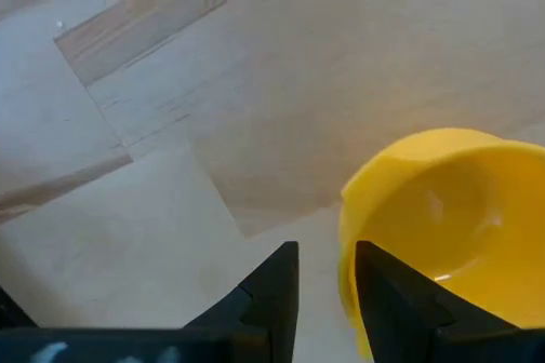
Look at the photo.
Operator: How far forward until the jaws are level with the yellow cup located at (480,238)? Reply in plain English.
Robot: Measured along the approach axis, the fingertips are short of the yellow cup located at (480,238) by 20 mm.
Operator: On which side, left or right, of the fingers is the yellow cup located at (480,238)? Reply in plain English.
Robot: Compared with the jaws, the yellow cup located at (480,238) is off to the right.
